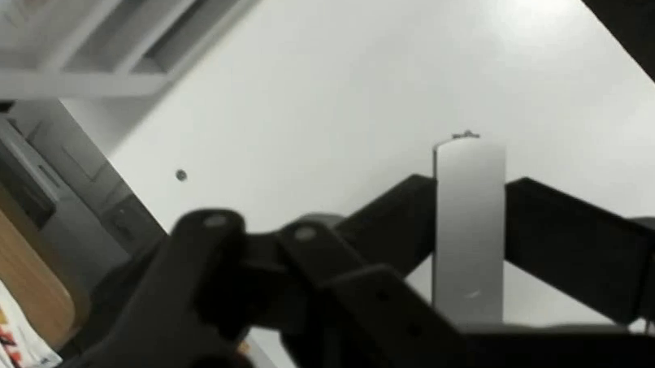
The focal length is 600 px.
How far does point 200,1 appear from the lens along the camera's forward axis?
0.406 metres

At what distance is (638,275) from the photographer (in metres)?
0.098

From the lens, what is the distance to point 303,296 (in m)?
0.111

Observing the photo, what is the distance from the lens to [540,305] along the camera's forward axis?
0.377 meters

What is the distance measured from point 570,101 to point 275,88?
7.41 inches

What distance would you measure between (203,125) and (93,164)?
783 millimetres

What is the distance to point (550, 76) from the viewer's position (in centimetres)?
34.6

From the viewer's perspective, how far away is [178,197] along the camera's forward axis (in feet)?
1.437

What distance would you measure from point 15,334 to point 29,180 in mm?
656

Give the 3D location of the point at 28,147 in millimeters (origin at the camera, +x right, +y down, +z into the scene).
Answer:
(-549, -68, 1120)

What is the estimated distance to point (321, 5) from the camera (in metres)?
0.386

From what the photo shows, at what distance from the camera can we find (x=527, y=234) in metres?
0.150

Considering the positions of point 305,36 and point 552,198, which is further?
point 305,36

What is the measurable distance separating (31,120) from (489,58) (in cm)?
103.0

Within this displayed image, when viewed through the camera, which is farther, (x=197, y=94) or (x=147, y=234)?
(x=147, y=234)

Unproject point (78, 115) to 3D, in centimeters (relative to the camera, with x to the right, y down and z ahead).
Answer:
(-18.7, -5.2, 45.7)
